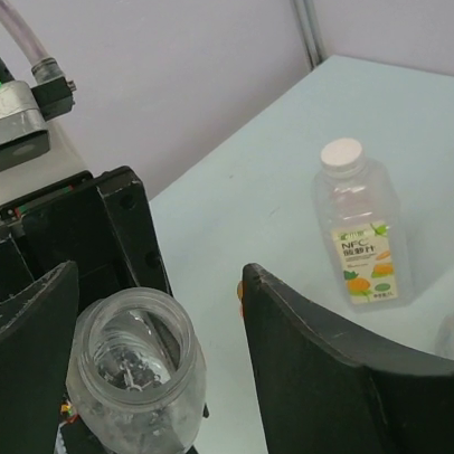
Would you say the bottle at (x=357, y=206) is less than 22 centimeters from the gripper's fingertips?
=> no
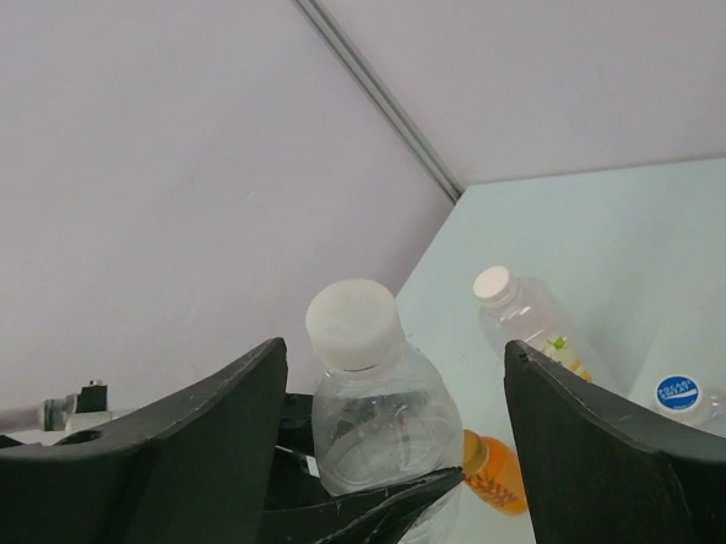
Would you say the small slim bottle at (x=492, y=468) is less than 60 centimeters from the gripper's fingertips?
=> yes
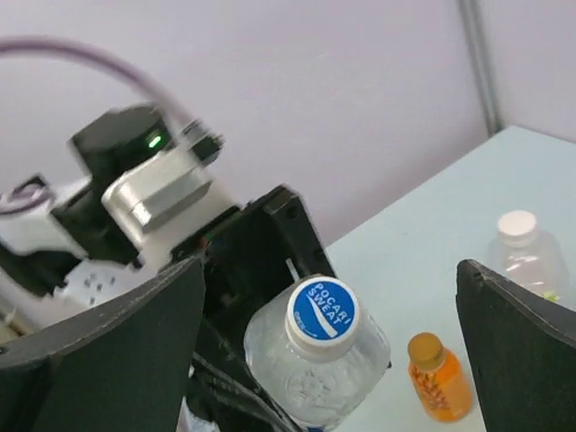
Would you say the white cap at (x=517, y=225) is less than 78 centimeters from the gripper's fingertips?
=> yes
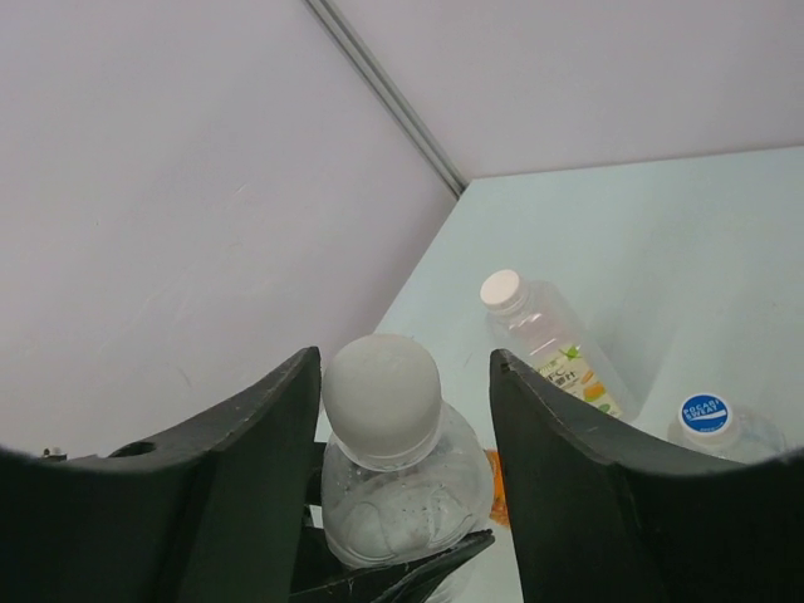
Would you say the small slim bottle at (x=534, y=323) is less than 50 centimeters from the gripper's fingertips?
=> yes
